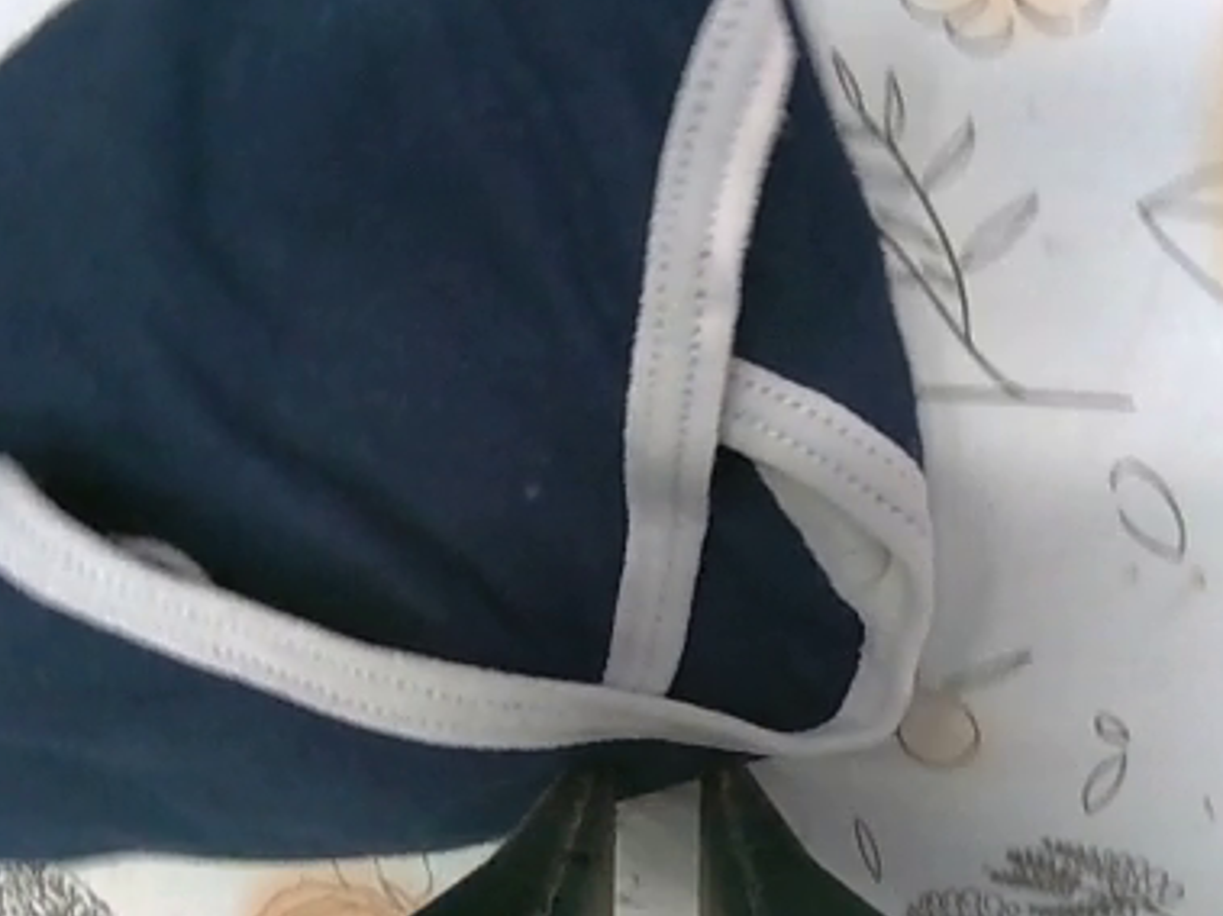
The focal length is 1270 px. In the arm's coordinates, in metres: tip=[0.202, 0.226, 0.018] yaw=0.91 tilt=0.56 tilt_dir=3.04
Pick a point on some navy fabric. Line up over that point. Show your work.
Navy fabric: pixel (266, 256)
Going straight down, the gripper lands at: (655, 788)
Gap right in the picture: about -0.041 m
Gap up in the picture: about 0.061 m
Picture right, in the arm's axes = (cos(yaw), sin(yaw)) = (cos(0.91), sin(0.91)) = (0.614, 0.790)
Picture up, in the arm's axes = (-sin(yaw), cos(yaw)) = (-0.790, 0.614)
Move = gap right * picture right + gap up * picture up = -0.041 * (0.614, 0.790) + 0.061 * (-0.790, 0.614) = (-0.073, 0.005) m
New position = tip + move = (0.202, 0.226) + (-0.073, 0.005) = (0.129, 0.231) m
Length of the move = sqrt((-0.073)^2 + 0.005^2) = 0.073 m
Already lined up (within 0.02 m)? 0.073 >= 0.02, so no
